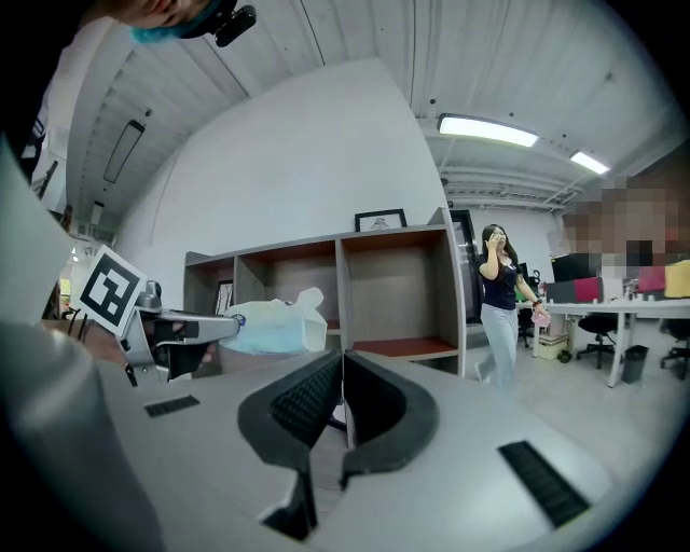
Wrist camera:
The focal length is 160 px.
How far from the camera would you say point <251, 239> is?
56.7 centimetres.
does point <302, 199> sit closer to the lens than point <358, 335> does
No.
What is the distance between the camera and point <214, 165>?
71.2 centimetres.
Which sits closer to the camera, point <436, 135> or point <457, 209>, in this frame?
Point <436, 135>.
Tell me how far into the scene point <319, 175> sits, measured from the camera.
54.9 centimetres.
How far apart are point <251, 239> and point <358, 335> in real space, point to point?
51.9 centimetres.
